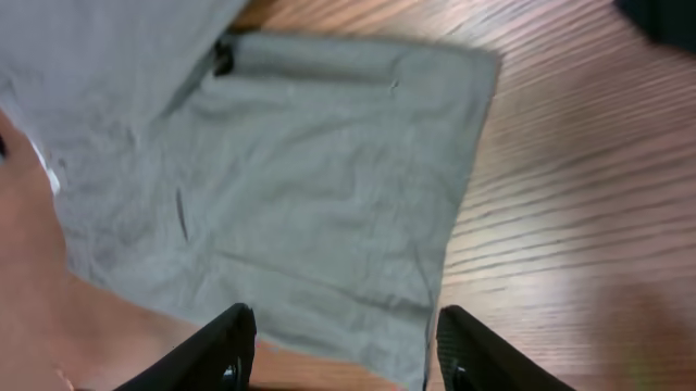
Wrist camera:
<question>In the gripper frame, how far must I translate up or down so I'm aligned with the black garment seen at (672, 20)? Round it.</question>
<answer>Up 3 inches.</answer>
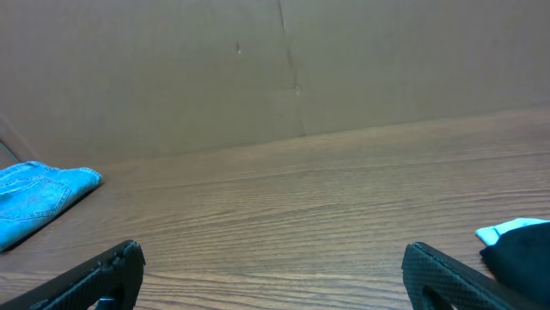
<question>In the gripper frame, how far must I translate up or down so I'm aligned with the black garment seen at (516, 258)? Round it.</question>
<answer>Down 5 inches.</answer>
